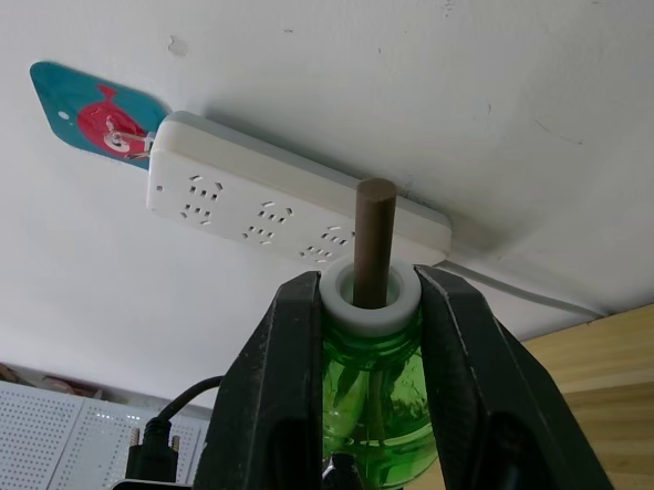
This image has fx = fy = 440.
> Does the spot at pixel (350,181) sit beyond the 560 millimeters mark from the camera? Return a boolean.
False
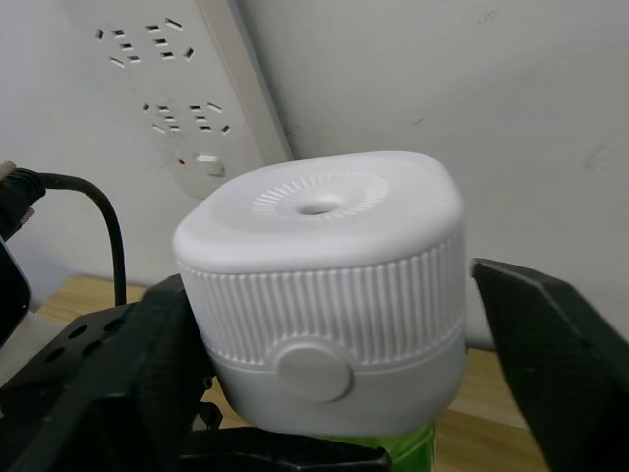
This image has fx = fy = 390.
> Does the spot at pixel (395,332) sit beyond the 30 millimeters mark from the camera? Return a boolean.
True
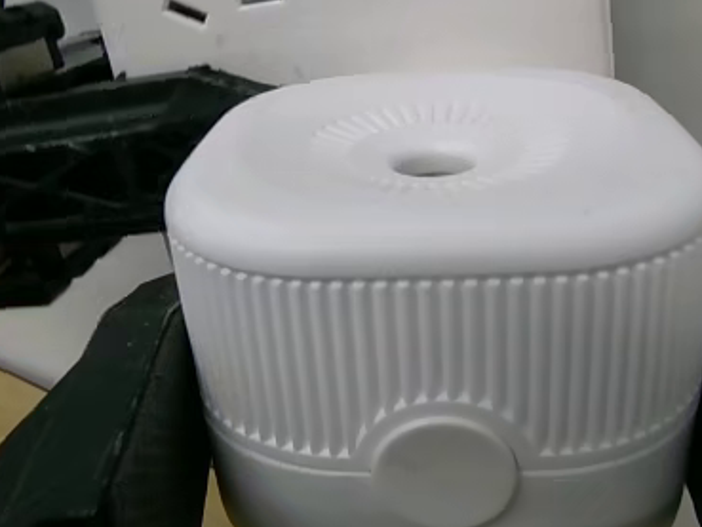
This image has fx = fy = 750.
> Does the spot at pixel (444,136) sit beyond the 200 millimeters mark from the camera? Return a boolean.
False
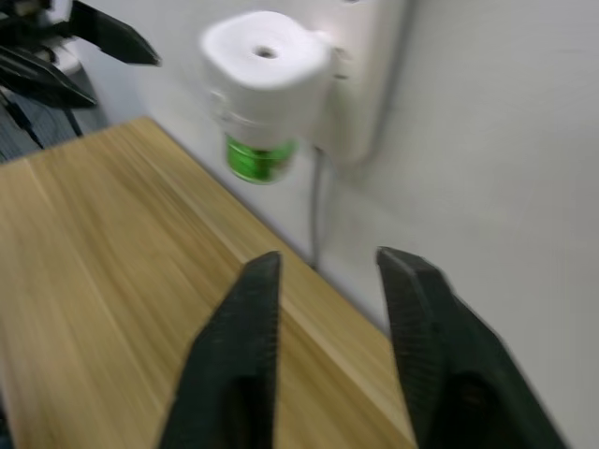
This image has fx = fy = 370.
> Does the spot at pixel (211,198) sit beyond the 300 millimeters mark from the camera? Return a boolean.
True
